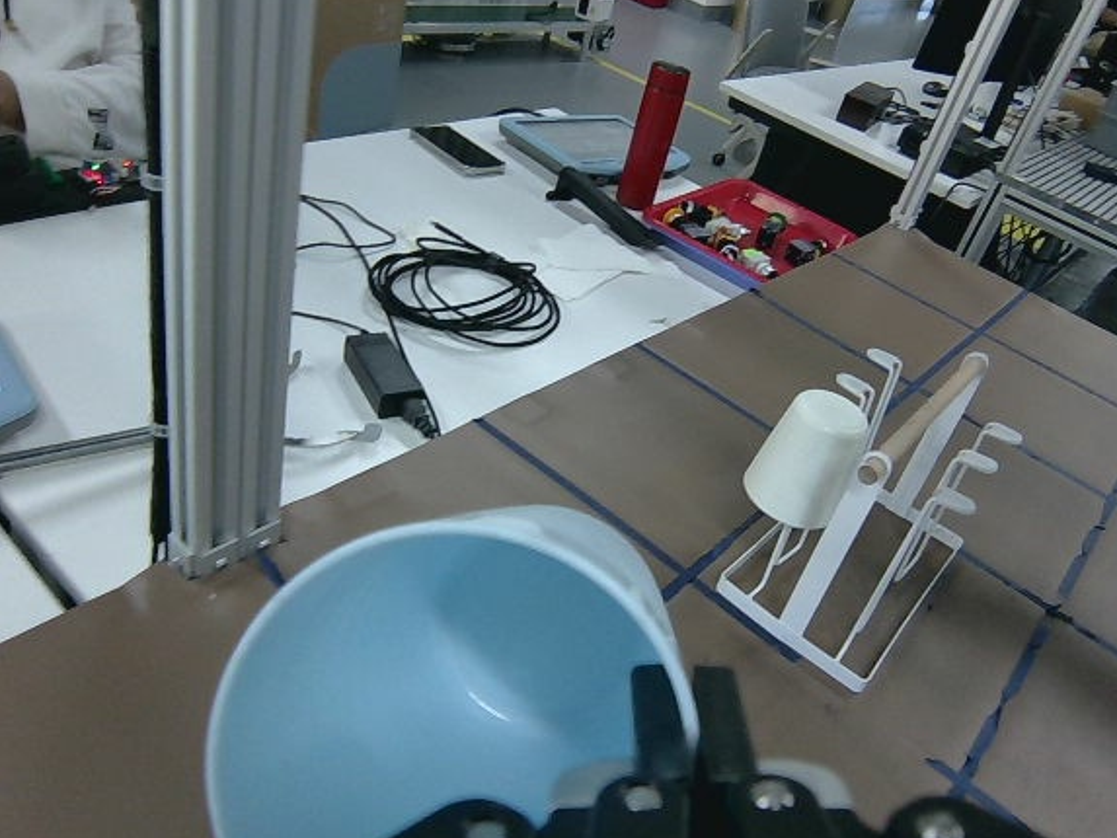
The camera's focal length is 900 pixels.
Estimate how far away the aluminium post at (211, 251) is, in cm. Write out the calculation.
Actual span ≈ 6.6 cm
Opposite edges: (164, 251), (295, 251)
Apparent span = 295 − 164 = 131 px
Distance from the camera = focal length × actual span / apparent span = 900 × 6.6 / 131 = 45.3 cm
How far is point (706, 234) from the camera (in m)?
1.366
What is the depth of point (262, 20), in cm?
41.5
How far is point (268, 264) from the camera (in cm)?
49.4
